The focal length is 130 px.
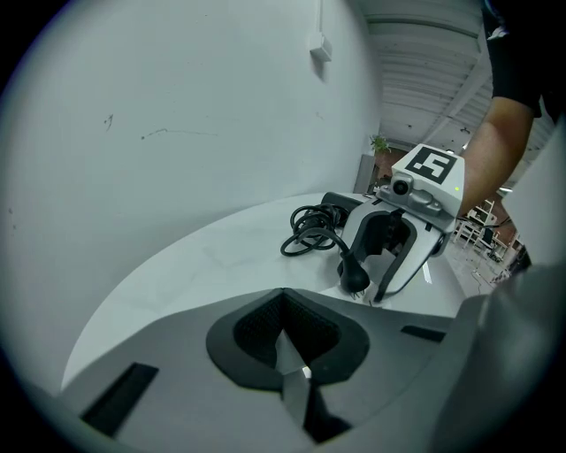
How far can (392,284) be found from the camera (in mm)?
89

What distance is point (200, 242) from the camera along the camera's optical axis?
21.5 cm

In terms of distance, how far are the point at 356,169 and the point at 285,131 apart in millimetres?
1039

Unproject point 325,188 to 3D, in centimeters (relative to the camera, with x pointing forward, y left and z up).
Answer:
(69.9, -24.0, 20.1)

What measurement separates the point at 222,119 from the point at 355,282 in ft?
1.137

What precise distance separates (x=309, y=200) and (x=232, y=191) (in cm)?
27.2

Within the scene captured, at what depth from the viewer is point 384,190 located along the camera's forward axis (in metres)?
0.145

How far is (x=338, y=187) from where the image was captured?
2.836 feet

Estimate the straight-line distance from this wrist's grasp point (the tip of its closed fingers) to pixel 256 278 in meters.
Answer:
0.072

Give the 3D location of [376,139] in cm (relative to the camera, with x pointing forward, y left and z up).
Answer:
(103.0, -94.5, 84.9)

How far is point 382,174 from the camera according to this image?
5069mm

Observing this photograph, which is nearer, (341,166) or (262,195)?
(262,195)

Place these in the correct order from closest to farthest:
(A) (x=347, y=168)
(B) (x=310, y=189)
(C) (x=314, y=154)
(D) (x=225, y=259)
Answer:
(D) (x=225, y=259), (C) (x=314, y=154), (B) (x=310, y=189), (A) (x=347, y=168)

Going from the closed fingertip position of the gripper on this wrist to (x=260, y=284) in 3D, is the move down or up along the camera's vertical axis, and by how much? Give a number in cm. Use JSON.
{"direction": "down", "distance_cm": 2.2}

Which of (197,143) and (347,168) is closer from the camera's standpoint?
(197,143)

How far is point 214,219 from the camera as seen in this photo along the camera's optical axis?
30.0 centimetres

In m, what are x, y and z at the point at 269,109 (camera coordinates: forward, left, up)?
(0.279, 0.030, 0.296)

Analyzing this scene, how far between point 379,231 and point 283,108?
38.9 cm

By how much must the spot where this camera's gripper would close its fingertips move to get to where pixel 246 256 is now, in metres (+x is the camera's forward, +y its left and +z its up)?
(0.091, 0.062, 0.004)

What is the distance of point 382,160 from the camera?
192.84 inches

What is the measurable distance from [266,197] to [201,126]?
255mm

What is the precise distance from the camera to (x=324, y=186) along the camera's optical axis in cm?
68.6

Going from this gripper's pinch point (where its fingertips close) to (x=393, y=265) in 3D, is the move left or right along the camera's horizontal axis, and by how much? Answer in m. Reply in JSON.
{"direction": "right", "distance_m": 0.093}

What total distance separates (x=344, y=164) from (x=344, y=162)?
0.012 m

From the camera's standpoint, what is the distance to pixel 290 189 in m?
0.478

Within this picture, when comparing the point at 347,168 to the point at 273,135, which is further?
the point at 347,168

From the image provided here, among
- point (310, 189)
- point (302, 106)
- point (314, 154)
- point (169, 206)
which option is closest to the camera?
point (169, 206)
